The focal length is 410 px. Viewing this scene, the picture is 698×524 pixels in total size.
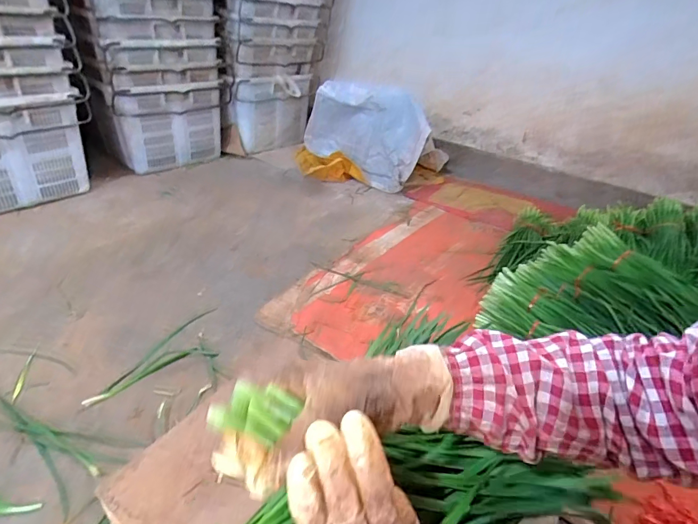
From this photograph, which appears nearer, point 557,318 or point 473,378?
point 473,378

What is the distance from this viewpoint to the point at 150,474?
1.297 feet

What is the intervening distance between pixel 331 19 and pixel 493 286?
1.461 m

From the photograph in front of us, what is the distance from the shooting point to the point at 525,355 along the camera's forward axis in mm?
307

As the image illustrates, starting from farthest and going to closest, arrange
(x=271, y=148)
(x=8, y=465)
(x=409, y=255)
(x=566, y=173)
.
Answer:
(x=271, y=148), (x=566, y=173), (x=409, y=255), (x=8, y=465)

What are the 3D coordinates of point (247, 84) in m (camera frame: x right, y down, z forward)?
(-0.430, -0.747, 1.733)

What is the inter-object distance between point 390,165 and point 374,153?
0.078 meters

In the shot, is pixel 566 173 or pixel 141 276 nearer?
pixel 141 276

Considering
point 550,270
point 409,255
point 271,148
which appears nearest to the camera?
point 550,270

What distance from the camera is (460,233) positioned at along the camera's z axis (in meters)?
1.411

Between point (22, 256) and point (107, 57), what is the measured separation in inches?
28.37

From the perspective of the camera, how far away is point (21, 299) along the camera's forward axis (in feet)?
3.142

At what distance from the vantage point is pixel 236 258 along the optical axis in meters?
1.217

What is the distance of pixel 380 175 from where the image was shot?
65.69 inches

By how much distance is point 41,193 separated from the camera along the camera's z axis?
1.347 m

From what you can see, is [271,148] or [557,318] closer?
[557,318]

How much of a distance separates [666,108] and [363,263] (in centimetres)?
114.7

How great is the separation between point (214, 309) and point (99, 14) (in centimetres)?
103.4

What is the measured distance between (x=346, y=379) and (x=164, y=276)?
3.080 ft

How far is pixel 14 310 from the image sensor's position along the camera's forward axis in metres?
0.932

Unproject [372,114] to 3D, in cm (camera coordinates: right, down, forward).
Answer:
(9.2, -57.4, 160.2)

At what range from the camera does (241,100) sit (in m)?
1.769

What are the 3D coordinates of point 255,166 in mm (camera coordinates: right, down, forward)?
(-411, -421, 1809)
